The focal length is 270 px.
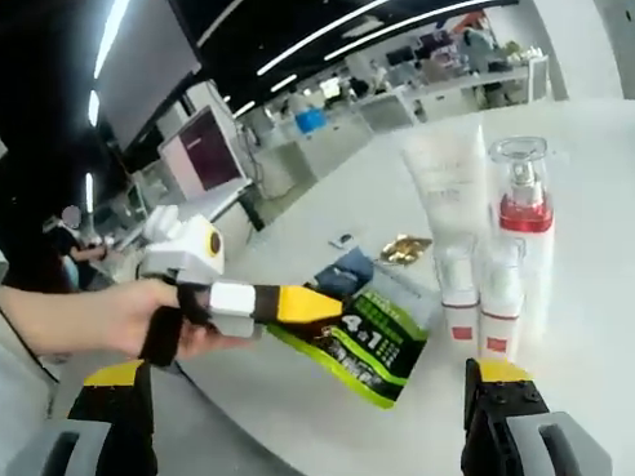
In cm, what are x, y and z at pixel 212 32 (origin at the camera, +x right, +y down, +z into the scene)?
(-135.1, -273.9, 267.1)

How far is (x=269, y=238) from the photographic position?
677 millimetres

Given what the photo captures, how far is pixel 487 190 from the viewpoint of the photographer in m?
0.147

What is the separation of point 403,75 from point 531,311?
185.54 inches

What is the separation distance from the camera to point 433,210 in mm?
177

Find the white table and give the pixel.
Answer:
(620,270)

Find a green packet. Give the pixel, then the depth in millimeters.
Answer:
(362, 341), 197 millimeters

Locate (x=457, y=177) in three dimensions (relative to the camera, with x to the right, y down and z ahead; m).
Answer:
(0.089, -0.039, 0.154)

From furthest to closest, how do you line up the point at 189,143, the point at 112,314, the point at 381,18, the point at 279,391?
the point at 381,18 > the point at 189,143 > the point at 279,391 > the point at 112,314

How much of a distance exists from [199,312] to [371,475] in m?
0.188

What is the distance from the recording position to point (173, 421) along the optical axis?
0.267m

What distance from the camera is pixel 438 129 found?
0.147 meters

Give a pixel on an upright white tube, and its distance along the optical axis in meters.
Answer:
[447, 179], 0.160 meters

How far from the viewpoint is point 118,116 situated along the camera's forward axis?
27.38 inches

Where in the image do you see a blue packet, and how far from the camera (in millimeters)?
(343, 277), 243 millimeters

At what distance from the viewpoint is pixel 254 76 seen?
408.4cm

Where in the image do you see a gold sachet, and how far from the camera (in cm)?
(404, 249), 38.1 cm

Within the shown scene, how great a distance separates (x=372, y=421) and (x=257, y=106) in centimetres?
503.0

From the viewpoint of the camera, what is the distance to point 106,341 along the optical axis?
17.4 cm

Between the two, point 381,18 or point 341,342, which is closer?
point 341,342

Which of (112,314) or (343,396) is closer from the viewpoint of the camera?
(112,314)

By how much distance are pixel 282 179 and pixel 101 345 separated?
355.7 cm
